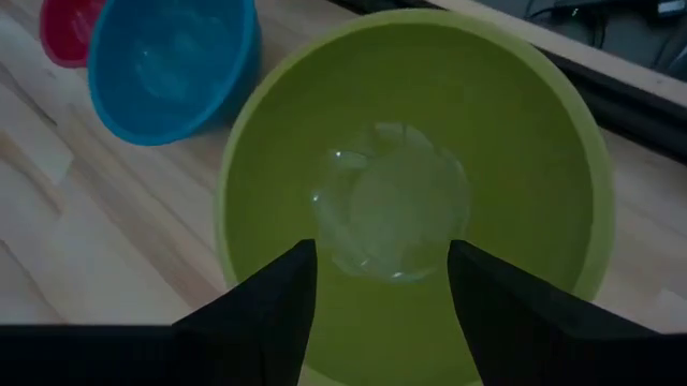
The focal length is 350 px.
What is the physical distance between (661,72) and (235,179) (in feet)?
0.826

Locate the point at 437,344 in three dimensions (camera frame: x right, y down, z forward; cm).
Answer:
(4.5, 7.3, 16.9)

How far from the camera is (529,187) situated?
6.61 inches

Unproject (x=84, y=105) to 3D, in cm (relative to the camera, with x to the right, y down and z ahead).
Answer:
(-28.5, -9.7, 37.4)

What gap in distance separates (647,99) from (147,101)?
13.73 inches

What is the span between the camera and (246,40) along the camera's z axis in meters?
0.229

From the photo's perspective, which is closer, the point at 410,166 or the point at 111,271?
the point at 410,166

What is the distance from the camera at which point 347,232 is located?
24.0cm

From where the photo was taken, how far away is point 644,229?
199 millimetres

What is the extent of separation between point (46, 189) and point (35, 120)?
88mm

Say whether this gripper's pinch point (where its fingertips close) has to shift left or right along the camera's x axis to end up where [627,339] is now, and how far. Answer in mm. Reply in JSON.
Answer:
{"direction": "right", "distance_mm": 26}

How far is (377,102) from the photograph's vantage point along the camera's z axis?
219 mm

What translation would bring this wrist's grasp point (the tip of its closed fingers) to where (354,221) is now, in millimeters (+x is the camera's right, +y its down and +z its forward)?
(-4, 0, 133)

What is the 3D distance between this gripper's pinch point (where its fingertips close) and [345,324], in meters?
0.098

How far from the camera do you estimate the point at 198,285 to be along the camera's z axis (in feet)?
0.972

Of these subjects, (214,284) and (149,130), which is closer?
(149,130)

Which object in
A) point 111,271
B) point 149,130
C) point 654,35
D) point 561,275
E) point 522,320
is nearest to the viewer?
point 522,320

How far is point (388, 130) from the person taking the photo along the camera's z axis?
231mm

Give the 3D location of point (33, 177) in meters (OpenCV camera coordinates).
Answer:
(-0.352, -0.019, 0.388)

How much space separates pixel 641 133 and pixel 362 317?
0.638 feet

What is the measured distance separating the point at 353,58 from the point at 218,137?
0.536 ft

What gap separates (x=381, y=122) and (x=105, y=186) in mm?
294

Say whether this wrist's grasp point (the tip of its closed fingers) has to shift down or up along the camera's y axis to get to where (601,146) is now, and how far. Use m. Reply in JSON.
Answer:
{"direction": "up", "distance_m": 0.038}

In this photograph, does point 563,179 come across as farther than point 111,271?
No

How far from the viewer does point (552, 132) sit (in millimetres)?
152

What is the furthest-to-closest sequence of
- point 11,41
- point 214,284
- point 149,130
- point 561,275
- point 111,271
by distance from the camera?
point 11,41, point 111,271, point 214,284, point 149,130, point 561,275

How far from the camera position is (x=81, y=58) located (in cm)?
31.4
